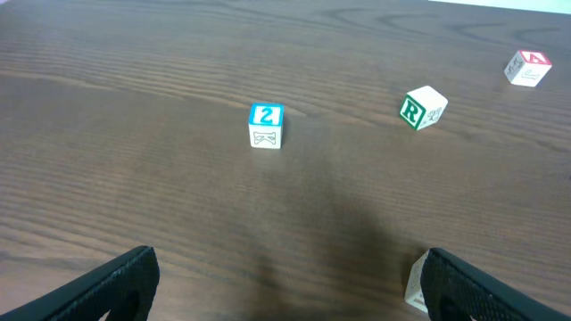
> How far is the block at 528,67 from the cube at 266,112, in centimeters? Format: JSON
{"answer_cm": 31.9}
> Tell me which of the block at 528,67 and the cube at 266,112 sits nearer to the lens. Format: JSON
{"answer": "cube"}
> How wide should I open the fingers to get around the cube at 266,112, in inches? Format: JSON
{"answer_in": 1.1}
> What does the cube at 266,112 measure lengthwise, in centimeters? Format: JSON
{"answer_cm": 4.1}
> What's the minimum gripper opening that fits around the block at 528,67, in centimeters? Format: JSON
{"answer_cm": 4.0}
